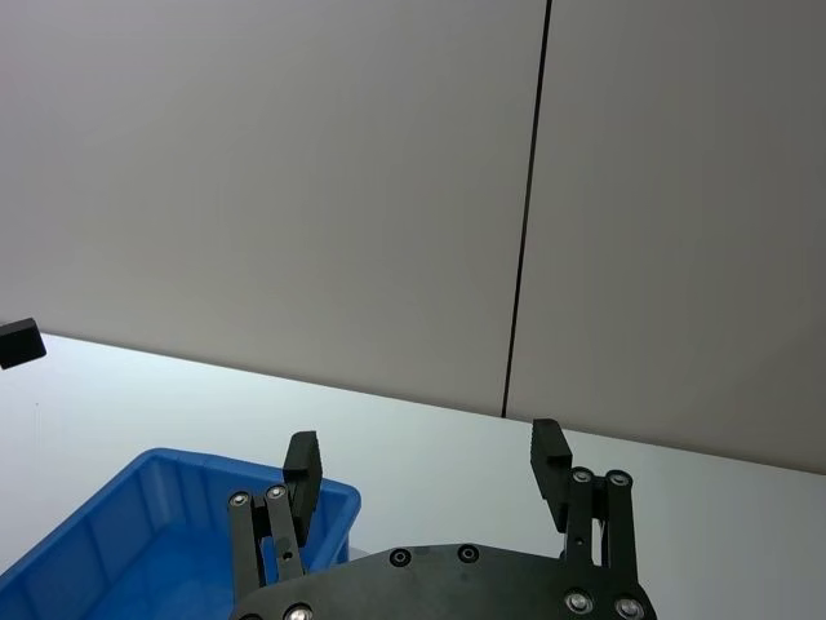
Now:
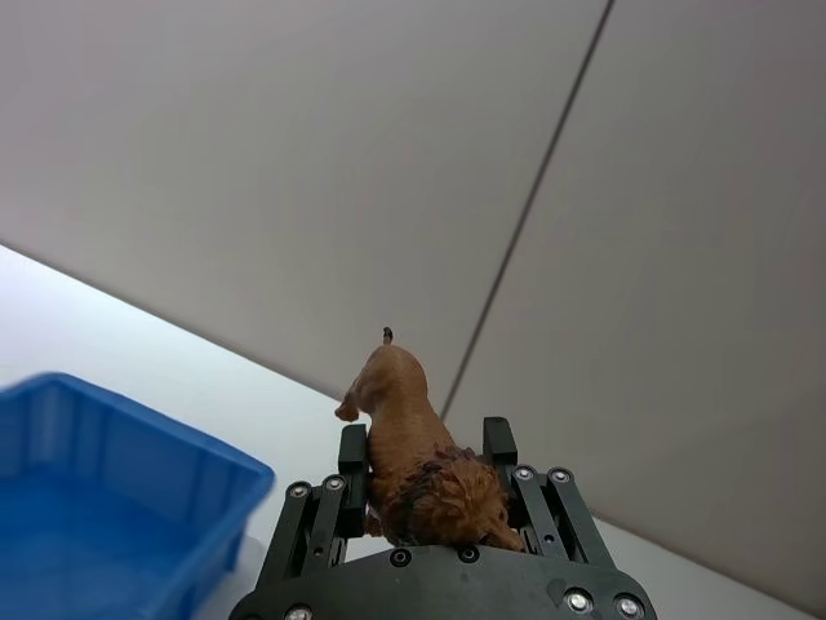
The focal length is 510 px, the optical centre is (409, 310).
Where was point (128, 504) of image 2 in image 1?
hidden
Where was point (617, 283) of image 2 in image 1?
[642, 221]
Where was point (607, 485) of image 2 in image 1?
[686, 418]
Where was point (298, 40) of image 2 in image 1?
[273, 81]
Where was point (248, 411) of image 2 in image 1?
[326, 433]
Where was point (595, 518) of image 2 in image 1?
[683, 453]
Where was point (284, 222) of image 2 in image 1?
[310, 252]
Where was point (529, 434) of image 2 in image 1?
[595, 388]
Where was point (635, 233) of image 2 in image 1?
[646, 167]
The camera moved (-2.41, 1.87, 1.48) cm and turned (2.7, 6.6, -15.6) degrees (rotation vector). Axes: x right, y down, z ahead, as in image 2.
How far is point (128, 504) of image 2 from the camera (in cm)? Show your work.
Same point in image 1: hidden, so can't triangulate
Estimated depth ≈ 35.3 cm
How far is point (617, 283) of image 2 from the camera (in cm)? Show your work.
Same point in image 1: (642, 221)
Lens distortion: small
Corrected for the turn = (642, 221) rotated by (-2.7, -6.6, 15.6) degrees = (585, 304)
Disparity in x = 585 - 617 = -32 px
Pixels from centre = 585 - 409 = 176 px
Depth = (focal length × move right - pixels from centre × move ahead) / disparity = (510 × (-2.41) - 176 × 1.48) / (-32) = (-1229.1 - 260.48) / (-32) = -1489.58 / (-32) = 46.5 cm
